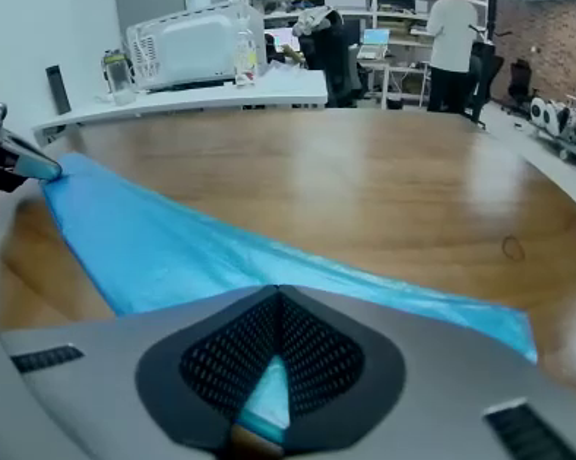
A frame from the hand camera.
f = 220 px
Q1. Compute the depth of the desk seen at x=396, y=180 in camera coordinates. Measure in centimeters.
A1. That's 20.0 centimeters.

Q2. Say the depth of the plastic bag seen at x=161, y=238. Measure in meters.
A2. Somewhere near 0.151 meters.

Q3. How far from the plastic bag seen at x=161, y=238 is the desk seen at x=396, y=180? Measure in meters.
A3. Around 0.213 meters.

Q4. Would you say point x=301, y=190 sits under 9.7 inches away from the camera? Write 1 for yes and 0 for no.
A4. 1

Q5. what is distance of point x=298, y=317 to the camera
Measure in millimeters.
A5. I'd say 102 millimeters.

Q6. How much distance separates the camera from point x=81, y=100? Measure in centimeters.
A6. Its depth is about 71.3 centimeters.

